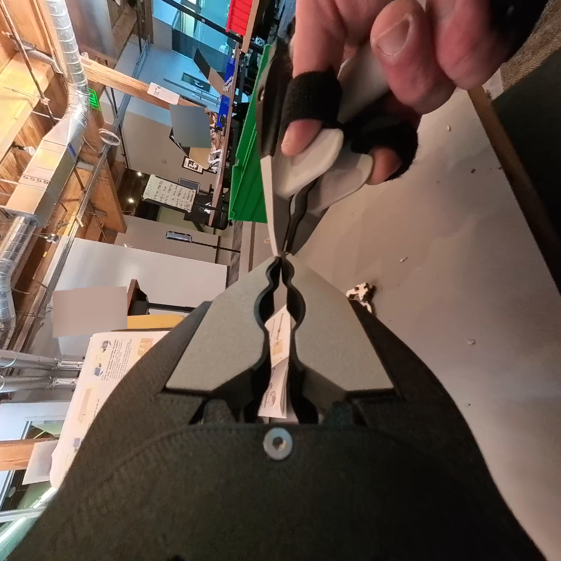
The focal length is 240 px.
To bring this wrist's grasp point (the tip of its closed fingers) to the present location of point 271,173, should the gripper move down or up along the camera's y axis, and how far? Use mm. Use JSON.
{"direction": "up", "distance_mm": 52}

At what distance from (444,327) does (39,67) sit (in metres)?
5.429

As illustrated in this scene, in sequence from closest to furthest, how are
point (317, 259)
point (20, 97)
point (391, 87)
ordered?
point (391, 87) → point (317, 259) → point (20, 97)

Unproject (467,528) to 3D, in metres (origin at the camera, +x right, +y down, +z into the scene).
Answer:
(0.031, 0.041, 0.039)

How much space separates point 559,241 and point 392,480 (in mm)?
152

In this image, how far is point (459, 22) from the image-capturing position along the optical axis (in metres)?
0.089

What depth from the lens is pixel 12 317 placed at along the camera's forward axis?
2.788m

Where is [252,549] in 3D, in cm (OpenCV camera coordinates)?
(-0.4, 4.2, 3.7)

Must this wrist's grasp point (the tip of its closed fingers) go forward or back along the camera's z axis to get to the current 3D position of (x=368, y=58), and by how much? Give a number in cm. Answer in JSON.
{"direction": "back", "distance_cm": 3.1}

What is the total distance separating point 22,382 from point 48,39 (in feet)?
14.740

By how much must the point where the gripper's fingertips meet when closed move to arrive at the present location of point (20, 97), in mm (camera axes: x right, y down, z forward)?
(-3313, -2316, 2841)

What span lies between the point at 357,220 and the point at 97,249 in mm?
5444

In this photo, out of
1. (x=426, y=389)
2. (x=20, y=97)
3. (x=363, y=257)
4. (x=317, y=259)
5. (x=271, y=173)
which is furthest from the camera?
(x=20, y=97)

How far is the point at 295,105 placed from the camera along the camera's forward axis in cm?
12.5

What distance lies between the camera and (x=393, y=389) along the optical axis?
64mm

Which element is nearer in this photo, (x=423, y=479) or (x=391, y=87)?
(x=423, y=479)

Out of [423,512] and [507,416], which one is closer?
[423,512]

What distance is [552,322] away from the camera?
11.6 cm

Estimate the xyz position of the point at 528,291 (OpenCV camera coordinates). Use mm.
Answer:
(133, 6, 126)

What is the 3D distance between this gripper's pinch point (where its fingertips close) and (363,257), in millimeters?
134

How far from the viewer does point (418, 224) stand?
19.5 centimetres

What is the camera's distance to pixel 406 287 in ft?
0.641

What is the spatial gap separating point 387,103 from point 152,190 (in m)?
1.901

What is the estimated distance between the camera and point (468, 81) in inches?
4.19

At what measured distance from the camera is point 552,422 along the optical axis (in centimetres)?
11.1

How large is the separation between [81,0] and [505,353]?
17.406 ft

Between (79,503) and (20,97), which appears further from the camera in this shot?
(20,97)
